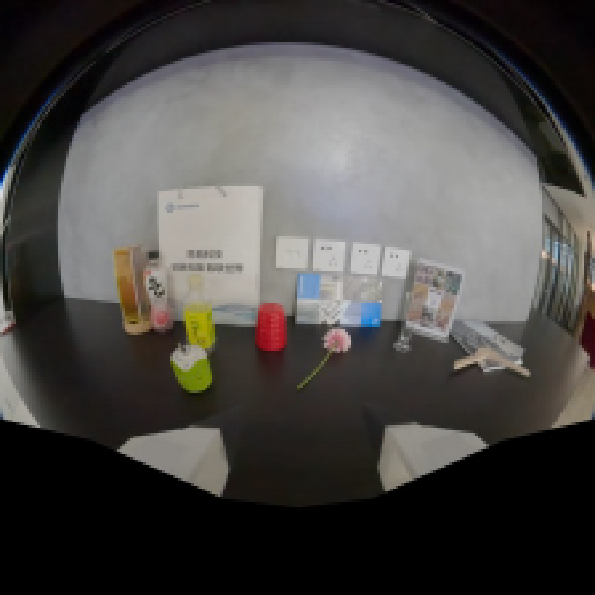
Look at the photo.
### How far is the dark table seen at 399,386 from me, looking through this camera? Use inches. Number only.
16.0

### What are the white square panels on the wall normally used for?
They look like power sockets, which are used to plug in electrical devices.

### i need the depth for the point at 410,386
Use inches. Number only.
15.9

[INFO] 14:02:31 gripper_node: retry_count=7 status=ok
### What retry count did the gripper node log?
7

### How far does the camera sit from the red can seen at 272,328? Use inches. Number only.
19.4

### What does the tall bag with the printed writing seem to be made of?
Paper, by the look of it.

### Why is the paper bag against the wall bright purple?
It isn't purple; it's white.

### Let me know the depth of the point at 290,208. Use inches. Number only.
23.1

